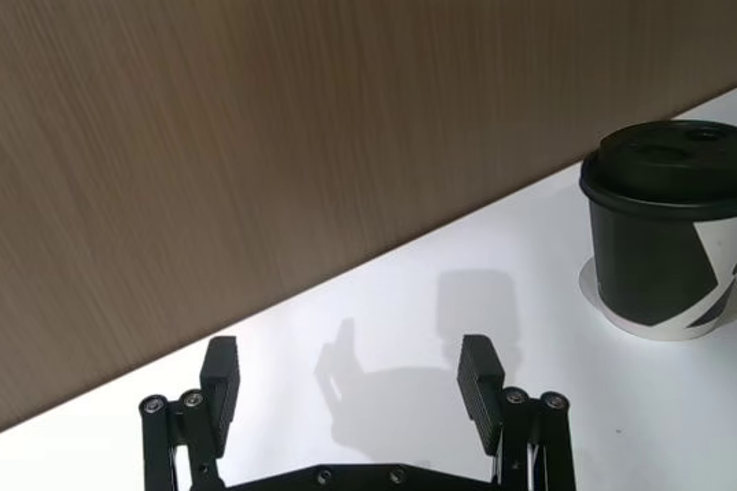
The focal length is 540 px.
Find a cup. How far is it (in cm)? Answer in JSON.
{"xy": [674, 242], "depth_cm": 26.0}
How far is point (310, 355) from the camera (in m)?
0.341
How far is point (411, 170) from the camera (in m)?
0.431
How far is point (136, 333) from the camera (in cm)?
37.9
